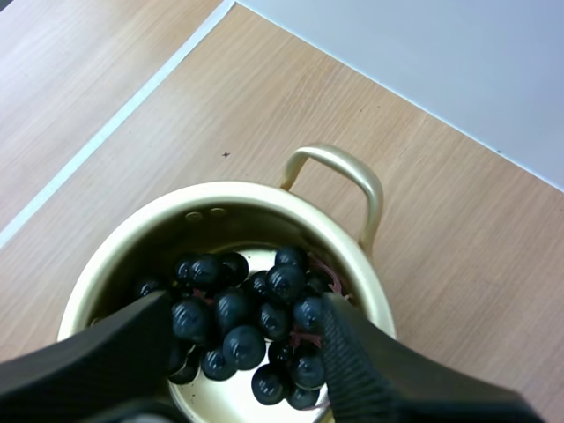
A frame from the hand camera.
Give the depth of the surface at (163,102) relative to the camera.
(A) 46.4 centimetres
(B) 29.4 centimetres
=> B
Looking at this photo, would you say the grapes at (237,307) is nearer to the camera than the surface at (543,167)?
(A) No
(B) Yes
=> B
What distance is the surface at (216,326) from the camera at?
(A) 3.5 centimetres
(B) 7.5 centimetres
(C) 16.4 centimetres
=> C
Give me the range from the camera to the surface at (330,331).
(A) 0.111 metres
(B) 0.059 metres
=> A
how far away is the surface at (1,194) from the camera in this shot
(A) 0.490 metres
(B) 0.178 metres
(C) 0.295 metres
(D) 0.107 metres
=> C
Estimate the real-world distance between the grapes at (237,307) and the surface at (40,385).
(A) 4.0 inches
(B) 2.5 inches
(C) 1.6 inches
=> A
